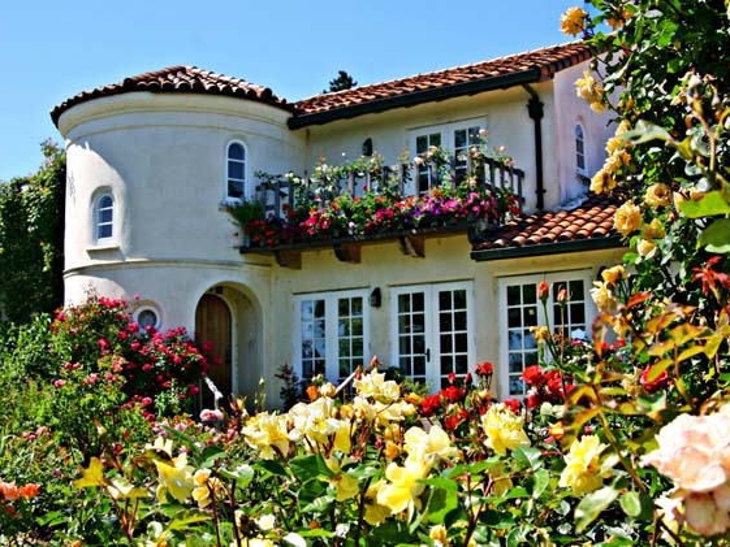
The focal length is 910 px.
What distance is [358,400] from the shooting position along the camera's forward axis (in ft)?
9.08

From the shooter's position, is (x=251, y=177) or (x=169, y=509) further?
(x=251, y=177)

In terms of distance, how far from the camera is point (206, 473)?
7.00ft

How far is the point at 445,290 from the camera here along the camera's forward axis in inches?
562

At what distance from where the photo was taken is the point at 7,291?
17.5 metres

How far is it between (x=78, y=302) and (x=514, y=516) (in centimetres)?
1407

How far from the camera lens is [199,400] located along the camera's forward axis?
15.3m

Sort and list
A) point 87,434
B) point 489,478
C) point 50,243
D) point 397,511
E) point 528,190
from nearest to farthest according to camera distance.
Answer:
point 397,511, point 489,478, point 87,434, point 528,190, point 50,243

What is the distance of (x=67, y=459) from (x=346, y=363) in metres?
8.90

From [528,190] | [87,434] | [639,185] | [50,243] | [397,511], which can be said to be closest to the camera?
[397,511]

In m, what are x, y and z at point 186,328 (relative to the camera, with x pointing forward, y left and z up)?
(14.94, 2.94, -0.90)

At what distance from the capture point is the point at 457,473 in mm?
2028

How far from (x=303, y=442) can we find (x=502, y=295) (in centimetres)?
1125

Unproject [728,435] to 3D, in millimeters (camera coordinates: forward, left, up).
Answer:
(1237, -492, -221)

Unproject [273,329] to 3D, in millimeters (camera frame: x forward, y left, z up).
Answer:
(16046, 1612, -990)

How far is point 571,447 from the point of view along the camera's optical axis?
6.50ft

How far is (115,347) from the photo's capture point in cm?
1378

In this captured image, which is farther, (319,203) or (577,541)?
(319,203)

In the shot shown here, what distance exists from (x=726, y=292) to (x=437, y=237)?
34.9ft

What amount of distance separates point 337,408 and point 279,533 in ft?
1.57

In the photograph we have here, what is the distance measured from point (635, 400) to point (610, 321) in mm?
222

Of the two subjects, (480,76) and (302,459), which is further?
(480,76)

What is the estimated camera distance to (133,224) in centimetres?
1527
